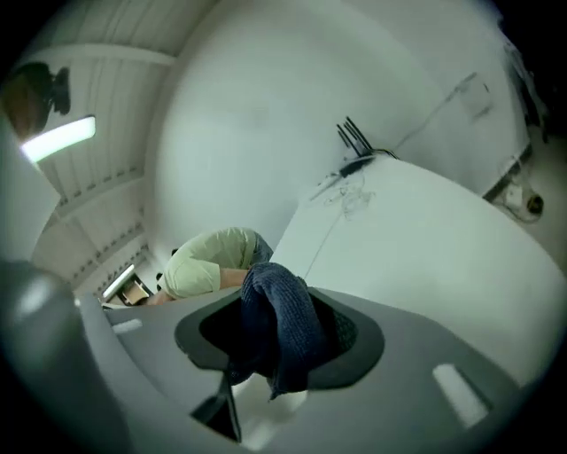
what is distance of point (381,113) to the camera 550 millimetres.
depth of point (299,155) 855 millimetres.
Looking at this photo, what's the depth of point (274,145)? 862 millimetres.
Point (213,161) vs point (314,319): how much deeper into the scene is the first? 971 millimetres.
Checking: how far is point (189,170) from my camera right now? 1154 millimetres.
Give me the range from the camera to point (205,146). 984 millimetres.
